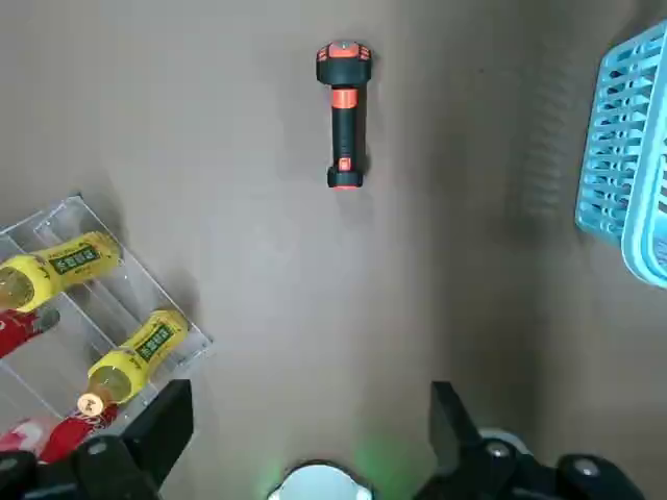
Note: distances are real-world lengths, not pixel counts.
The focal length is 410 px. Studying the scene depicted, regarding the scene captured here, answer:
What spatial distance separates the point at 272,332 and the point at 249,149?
29.1cm

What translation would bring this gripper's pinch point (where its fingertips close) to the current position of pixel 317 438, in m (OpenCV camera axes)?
(-0.023, 0.270, 0.553)

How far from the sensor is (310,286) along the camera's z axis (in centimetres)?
64.1

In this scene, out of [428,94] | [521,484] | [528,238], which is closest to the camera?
[521,484]

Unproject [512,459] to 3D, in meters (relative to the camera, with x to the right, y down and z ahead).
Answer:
(0.040, 0.046, 0.091)

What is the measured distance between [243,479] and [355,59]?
719 millimetres

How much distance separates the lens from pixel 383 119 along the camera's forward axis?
57.8 cm

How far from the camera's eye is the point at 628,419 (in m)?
0.689

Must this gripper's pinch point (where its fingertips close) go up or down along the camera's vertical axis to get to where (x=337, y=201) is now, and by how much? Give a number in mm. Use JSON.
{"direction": "up", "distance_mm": 132}

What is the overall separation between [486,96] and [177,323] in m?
0.568

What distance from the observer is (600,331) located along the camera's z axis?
65.1cm

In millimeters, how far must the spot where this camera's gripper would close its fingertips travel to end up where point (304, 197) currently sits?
473

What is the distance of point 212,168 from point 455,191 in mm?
363

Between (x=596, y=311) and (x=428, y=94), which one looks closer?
(x=428, y=94)

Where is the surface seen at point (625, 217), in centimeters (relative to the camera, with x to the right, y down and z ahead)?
(32.1, -4.3, 44.2)

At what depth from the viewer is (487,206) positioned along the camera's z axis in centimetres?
60.6

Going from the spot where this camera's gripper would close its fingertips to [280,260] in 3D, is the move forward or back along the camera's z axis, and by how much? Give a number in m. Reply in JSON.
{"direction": "forward", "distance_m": 0.475}

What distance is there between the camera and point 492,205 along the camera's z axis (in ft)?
1.986

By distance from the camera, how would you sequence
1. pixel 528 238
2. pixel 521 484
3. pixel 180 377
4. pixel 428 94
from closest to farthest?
pixel 521 484 → pixel 428 94 → pixel 528 238 → pixel 180 377

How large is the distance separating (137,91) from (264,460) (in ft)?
2.107

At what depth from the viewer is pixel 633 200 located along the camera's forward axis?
0.431 meters

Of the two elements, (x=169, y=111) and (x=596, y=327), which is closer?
(x=169, y=111)

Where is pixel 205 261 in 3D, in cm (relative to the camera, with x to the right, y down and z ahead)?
(-20.3, 1.0, 63.3)

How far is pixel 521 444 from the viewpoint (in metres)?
0.704

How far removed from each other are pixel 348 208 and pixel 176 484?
598 mm

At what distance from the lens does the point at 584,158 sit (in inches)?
22.92

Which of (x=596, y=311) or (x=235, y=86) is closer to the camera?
(x=235, y=86)
